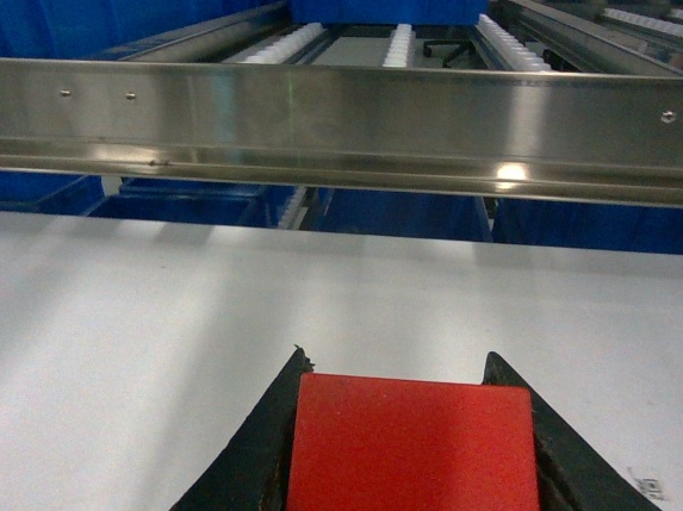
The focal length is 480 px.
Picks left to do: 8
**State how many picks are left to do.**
There are 8 picks left to do.

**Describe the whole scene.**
A black gripper holds a red block over a smooth white surface. Behind it is a shiny metal rail, with blue bins or panels and rows of white rollers beyond.

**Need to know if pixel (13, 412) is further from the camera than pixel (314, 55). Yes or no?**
No.

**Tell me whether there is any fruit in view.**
No, there isn't.

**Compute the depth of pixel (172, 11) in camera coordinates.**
606 mm or so.

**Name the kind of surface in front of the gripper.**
A smooth, white, flat surface.

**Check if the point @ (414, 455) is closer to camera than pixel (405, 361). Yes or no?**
Yes.

